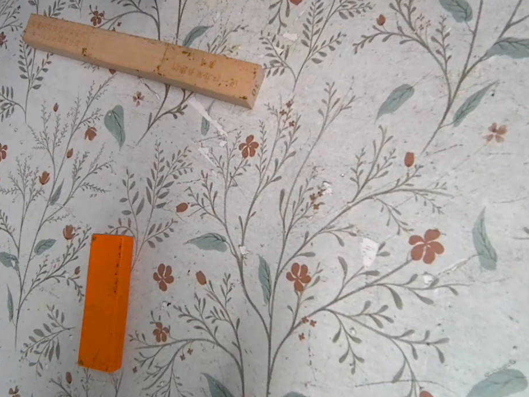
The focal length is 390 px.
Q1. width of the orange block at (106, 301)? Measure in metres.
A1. 0.032 m

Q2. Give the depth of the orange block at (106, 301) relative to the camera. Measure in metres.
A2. 0.274 m

